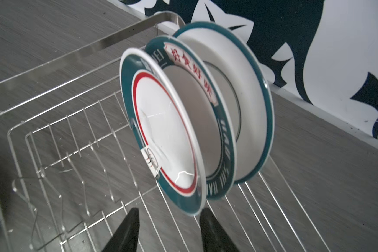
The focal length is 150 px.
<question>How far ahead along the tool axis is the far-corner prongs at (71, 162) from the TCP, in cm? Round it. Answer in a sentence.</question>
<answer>Only counting the approach direction, the far-corner prongs at (71, 162) is forward of the fingertip plane by 15 cm.</answer>
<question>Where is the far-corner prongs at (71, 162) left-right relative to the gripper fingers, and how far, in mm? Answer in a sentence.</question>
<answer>The side offset from the fingertips to the far-corner prongs at (71, 162) works out to 176 mm to the left.</answer>
